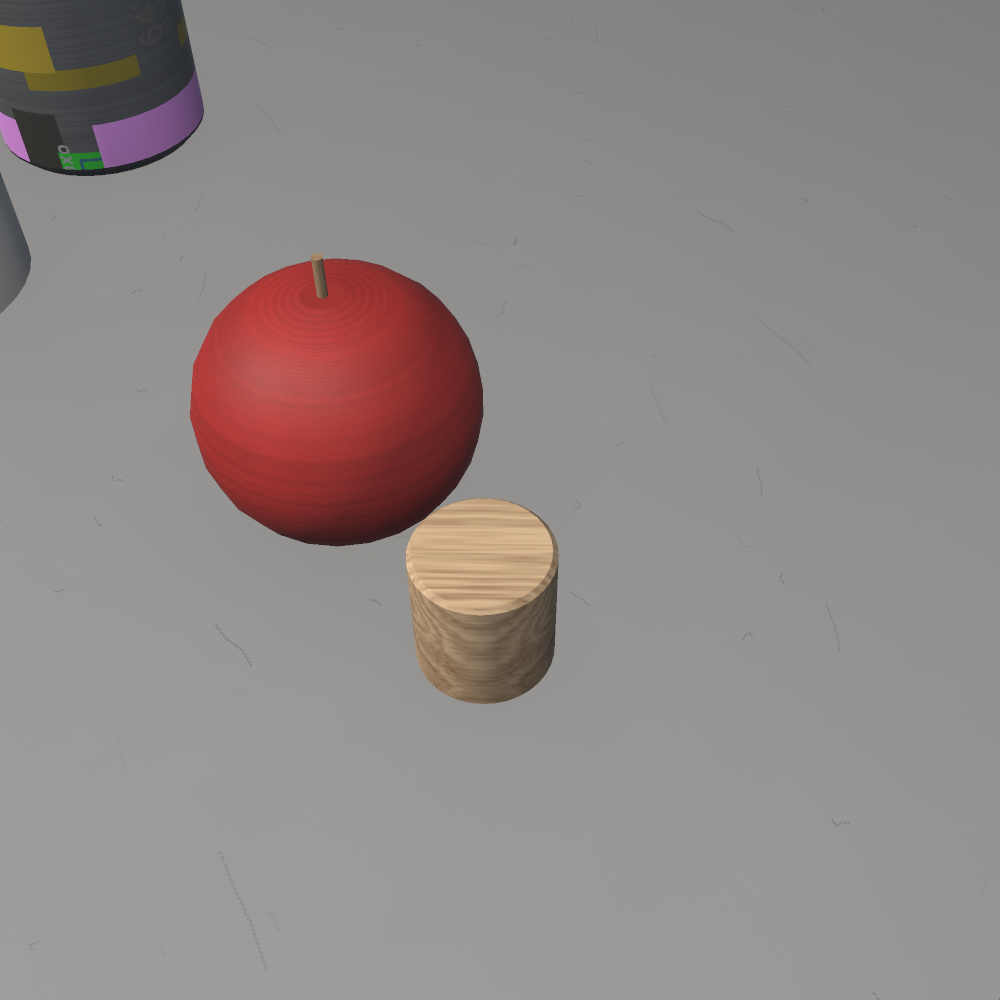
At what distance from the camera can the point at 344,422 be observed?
0.796 feet

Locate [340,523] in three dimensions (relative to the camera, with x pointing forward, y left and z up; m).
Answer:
(0.257, 0.036, -0.005)

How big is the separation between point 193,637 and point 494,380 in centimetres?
11.6

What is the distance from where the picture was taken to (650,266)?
36.8 cm

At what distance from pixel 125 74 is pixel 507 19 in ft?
0.597

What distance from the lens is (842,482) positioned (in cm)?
30.1

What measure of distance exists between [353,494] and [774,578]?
10.7cm

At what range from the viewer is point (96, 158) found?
1.313 feet

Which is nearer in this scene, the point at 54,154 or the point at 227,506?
the point at 227,506

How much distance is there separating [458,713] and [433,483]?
0.053m

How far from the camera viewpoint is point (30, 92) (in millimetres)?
382

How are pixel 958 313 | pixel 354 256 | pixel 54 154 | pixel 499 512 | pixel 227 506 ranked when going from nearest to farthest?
pixel 499 512 → pixel 227 506 → pixel 958 313 → pixel 354 256 → pixel 54 154

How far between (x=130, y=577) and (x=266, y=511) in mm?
49

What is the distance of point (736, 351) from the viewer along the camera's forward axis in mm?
339

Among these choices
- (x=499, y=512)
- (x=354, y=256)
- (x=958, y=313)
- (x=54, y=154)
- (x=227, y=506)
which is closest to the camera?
(x=499, y=512)

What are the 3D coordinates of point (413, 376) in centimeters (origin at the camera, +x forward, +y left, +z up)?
(24.9, 1.9, 2.7)

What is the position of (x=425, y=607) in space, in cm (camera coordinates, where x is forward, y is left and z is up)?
(23.6, 1.6, -2.3)

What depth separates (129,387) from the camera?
1.084 ft

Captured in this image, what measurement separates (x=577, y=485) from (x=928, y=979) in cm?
14.3

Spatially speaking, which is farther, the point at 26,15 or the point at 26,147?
the point at 26,147

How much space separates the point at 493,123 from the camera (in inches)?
17.00

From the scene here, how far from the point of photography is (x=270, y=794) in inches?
9.48

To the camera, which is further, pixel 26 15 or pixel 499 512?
pixel 26 15
